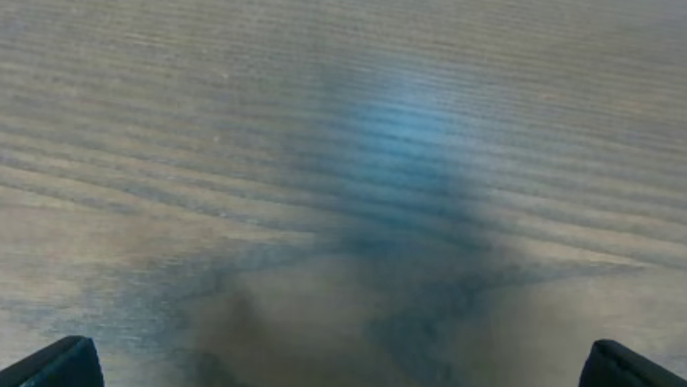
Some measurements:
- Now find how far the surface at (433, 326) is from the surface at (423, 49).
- 12.3 cm.
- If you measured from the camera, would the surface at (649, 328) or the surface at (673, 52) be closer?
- The surface at (649, 328).
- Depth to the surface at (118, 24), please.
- 22.0 cm.
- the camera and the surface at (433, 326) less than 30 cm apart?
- Yes.
